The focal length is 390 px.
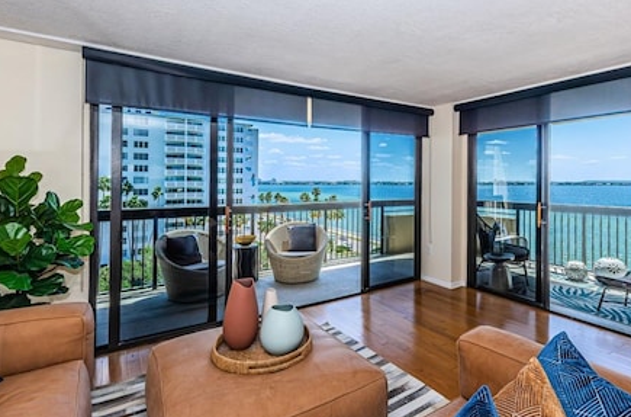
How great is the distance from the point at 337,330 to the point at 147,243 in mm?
1755

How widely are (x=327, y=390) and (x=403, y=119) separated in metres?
3.66

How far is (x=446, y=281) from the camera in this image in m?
4.64

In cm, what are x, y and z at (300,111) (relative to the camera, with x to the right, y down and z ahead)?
(-11, -92, 392)

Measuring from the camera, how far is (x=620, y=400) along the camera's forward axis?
854mm

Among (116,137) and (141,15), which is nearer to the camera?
(141,15)

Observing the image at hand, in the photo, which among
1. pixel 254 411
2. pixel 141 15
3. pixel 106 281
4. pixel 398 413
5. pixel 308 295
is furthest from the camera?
pixel 308 295

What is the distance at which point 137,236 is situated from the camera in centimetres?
337

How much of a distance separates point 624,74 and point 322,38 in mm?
2438

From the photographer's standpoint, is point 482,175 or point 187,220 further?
point 482,175

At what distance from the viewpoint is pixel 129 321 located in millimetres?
3325

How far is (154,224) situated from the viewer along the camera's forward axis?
11.2 ft

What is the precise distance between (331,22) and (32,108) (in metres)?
2.15

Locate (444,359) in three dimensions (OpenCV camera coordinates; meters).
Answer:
(0.97, 1.13, 2.69)

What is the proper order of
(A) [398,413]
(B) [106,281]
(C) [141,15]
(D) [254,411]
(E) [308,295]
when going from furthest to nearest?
1. (E) [308,295]
2. (B) [106,281]
3. (C) [141,15]
4. (A) [398,413]
5. (D) [254,411]

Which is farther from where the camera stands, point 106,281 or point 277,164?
point 277,164

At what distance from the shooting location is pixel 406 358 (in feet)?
9.03

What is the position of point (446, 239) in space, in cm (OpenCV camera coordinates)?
(165, 39, 465)

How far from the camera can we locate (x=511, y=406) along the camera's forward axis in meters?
0.94

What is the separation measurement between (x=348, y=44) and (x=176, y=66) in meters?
1.39

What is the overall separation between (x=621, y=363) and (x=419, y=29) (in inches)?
107

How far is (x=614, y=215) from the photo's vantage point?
3174mm

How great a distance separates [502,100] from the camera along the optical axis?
398cm
